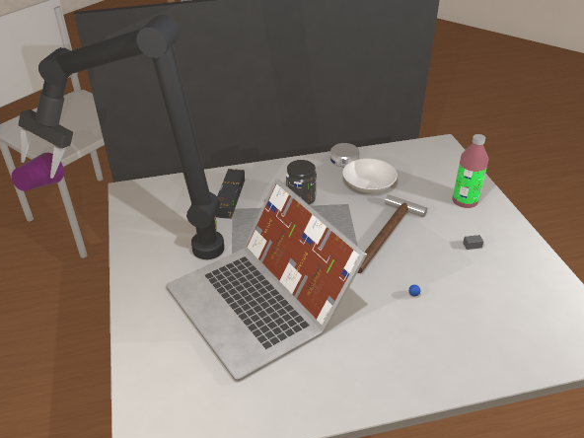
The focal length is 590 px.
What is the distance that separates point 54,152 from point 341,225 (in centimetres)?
72.8

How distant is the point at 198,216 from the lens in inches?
53.76

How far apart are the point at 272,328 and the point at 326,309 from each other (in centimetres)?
12.1

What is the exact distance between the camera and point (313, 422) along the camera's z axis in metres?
1.106

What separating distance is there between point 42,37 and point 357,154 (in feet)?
4.532

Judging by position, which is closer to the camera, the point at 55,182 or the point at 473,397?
the point at 473,397

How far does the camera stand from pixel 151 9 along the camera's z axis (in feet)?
5.415

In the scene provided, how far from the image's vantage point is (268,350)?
3.998 ft

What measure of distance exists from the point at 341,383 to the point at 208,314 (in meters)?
0.326

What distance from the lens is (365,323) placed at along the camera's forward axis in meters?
1.292

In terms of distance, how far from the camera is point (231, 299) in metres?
1.327

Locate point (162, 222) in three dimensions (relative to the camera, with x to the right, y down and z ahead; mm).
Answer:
(-341, 9, 1558)

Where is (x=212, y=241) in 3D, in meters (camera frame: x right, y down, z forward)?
(-0.192, 0.054, 1.434)

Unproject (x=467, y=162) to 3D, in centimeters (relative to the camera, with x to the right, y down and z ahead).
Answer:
(44.4, -14.4, 152.0)

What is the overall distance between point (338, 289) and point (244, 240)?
35.7 centimetres

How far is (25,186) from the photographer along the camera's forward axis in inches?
55.18

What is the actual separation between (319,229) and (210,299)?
0.291 m

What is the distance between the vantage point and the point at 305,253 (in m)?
1.310

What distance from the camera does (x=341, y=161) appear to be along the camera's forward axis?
173.6cm
